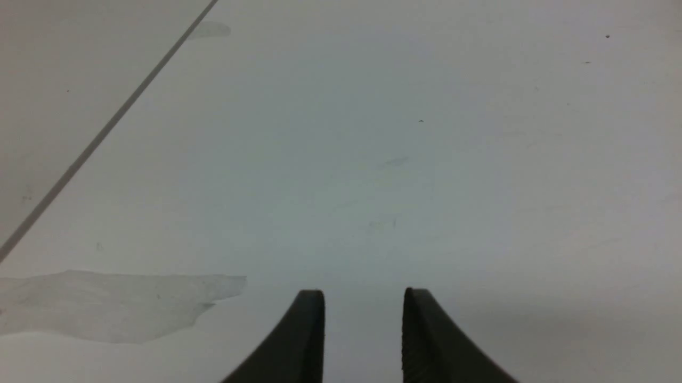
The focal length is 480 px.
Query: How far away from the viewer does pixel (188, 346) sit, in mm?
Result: About 261 millimeters.
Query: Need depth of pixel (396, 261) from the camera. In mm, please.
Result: About 280 millimeters.
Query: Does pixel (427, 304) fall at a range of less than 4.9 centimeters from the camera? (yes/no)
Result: No.
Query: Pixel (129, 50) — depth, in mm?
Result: About 564 millimeters.
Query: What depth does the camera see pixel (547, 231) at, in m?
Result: About 0.279 meters.
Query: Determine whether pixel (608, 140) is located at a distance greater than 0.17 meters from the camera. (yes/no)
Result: Yes.
